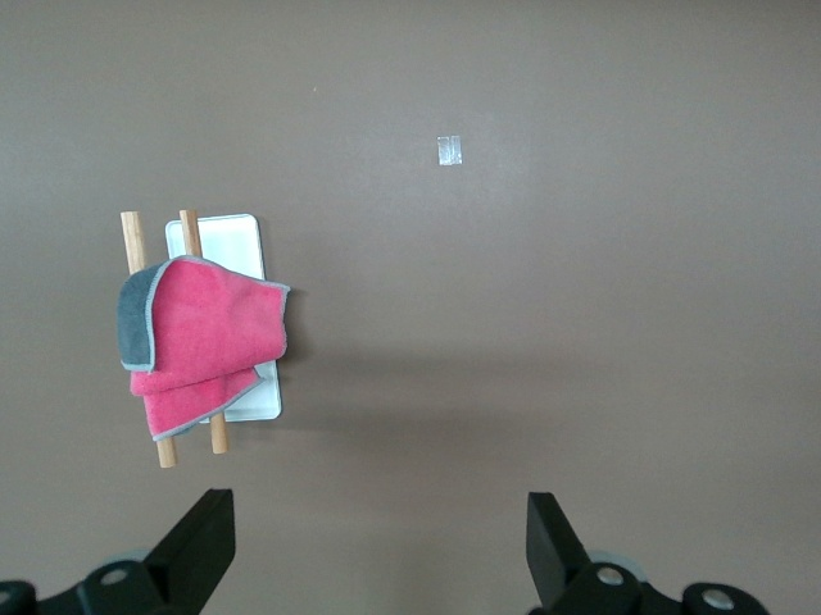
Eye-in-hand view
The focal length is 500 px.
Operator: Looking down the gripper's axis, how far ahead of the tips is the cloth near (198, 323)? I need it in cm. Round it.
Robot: Around 29 cm to go.
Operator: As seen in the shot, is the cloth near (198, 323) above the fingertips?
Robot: Yes.
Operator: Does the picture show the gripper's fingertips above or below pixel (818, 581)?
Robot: In the picture, the gripper's fingertips are above pixel (818, 581).
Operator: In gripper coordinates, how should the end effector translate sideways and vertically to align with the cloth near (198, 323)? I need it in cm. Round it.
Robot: Go 19 cm left and 3 cm up.
